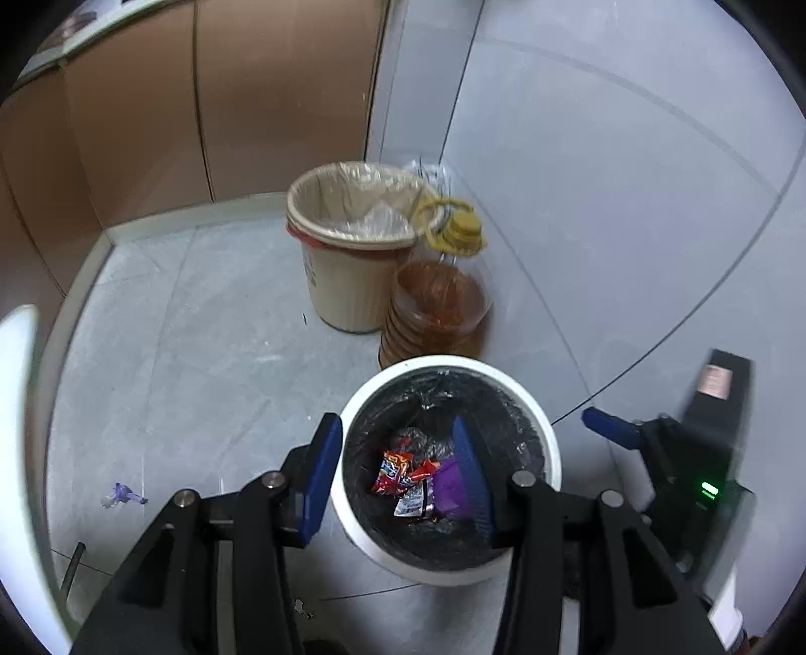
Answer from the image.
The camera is 22.0 in above the floor.
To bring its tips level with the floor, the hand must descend 17.0 in.
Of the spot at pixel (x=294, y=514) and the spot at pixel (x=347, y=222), the spot at pixel (x=347, y=222) is lower.
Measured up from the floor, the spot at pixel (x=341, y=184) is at 9.9 in.
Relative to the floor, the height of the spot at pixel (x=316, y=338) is 0.0 in.
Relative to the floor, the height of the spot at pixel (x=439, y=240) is 12.5 in.
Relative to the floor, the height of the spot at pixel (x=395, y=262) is 9.3 in.
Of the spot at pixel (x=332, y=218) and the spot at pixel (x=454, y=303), the spot at pixel (x=332, y=218) is lower.
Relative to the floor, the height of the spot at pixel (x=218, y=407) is 0.0 in.
